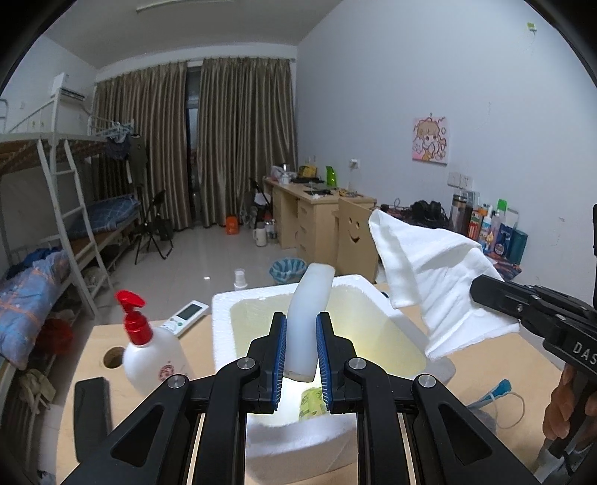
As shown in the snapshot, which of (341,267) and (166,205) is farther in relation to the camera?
(166,205)

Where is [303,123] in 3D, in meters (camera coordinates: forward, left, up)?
(2.890, -0.051, 1.953)

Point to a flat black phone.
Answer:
(91,407)

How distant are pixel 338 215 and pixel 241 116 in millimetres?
2685

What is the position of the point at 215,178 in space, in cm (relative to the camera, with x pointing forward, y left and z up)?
(307.8, 124.6, 120.1)

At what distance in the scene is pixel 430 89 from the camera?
953 millimetres

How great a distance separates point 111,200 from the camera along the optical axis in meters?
2.34

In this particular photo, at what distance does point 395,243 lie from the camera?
11.6 centimetres

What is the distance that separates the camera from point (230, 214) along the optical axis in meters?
3.36

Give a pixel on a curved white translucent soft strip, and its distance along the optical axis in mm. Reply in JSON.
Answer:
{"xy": [308, 321], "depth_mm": 122}

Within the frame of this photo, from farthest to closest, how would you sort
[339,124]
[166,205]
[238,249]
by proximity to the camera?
[166,205] > [238,249] > [339,124]

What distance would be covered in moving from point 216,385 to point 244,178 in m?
3.48

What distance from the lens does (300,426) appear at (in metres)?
0.11

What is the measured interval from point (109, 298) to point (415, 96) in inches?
114.89

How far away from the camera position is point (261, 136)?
308.0 centimetres

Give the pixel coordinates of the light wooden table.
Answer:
(495, 357)

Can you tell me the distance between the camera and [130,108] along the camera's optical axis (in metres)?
2.13

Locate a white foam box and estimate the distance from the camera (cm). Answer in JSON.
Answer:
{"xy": [223, 328], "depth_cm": 18.6}

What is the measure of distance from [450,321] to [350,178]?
84.90 inches

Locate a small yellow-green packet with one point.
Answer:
(312, 400)

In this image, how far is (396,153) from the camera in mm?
1431

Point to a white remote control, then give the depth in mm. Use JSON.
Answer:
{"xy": [184, 316], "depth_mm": 399}

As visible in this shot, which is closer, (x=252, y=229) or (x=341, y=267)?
(x=341, y=267)
